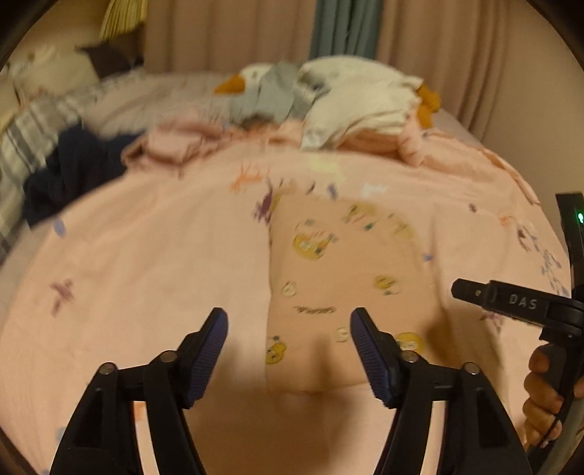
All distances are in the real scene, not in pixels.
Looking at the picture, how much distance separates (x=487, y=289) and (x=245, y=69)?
88.1 cm

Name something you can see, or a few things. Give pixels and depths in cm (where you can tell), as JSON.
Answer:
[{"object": "plaid sheet", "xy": [25, 146]}, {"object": "pink bedspread", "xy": [144, 265], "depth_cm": 22.8}, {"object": "dark navy garment", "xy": [69, 172]}]

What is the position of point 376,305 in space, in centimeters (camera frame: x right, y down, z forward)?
(7.8, 6.2, 19.5)

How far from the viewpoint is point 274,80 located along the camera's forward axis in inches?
20.75

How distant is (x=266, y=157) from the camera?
399 millimetres

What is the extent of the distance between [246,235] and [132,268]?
14.9cm

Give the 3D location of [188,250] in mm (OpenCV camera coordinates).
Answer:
(-122, 14, 251)

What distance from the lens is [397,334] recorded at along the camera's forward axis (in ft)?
0.574

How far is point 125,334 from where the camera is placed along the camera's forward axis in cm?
16.6

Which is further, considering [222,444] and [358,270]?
[358,270]

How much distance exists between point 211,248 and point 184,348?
7.62 inches

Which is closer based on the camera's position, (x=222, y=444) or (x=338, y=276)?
(x=222, y=444)

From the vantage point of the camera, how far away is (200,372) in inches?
2.66

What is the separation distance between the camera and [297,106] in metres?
0.505

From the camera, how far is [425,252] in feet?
0.904

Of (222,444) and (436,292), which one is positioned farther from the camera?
(436,292)

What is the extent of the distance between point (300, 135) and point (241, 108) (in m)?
0.157

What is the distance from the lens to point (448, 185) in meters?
0.445
